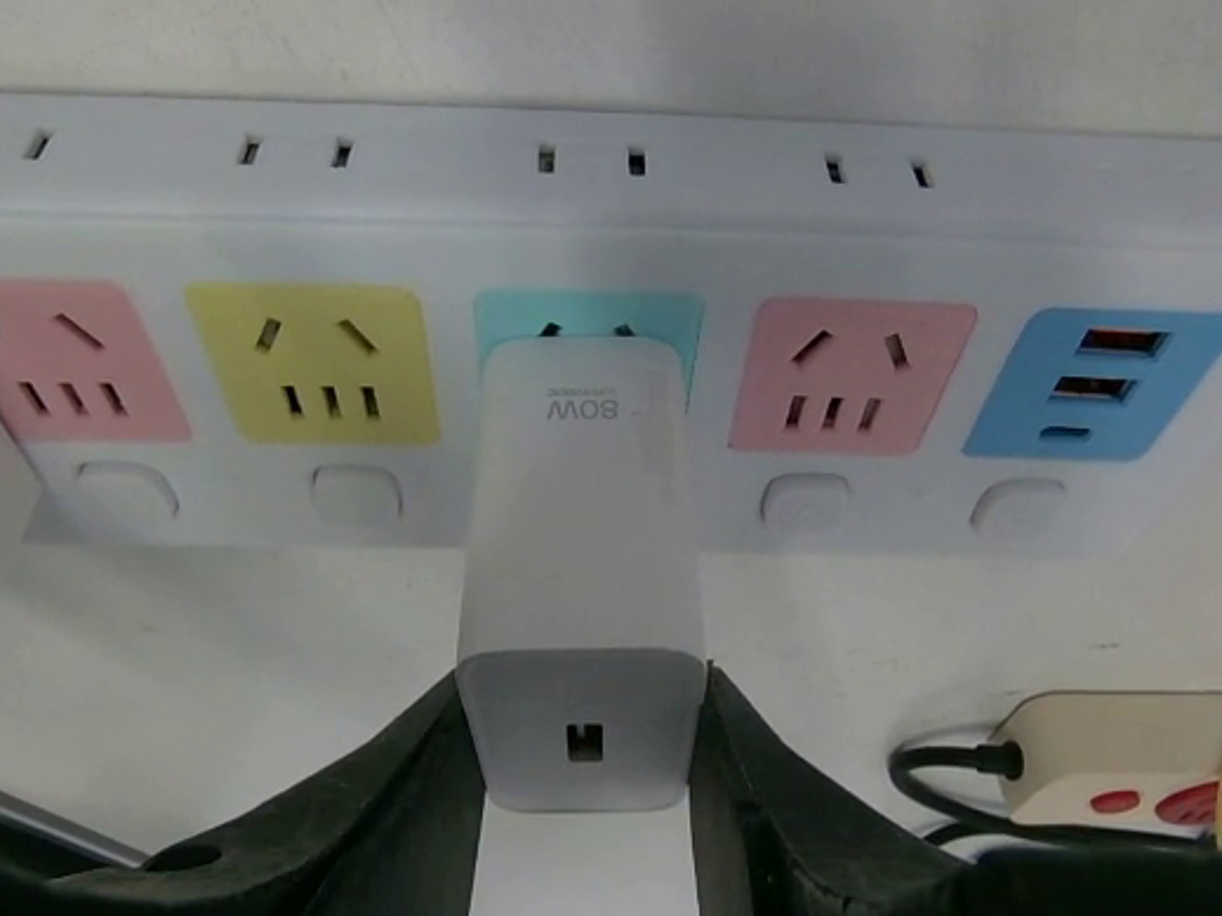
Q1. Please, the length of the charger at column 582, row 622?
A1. 7.1 centimeters.

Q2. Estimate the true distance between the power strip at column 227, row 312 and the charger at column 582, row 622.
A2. 7.2 centimeters.

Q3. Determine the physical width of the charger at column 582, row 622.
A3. 3.0 centimeters.

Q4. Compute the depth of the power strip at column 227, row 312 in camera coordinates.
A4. 13.6 centimeters.

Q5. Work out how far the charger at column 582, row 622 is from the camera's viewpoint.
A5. 11.5 centimeters.

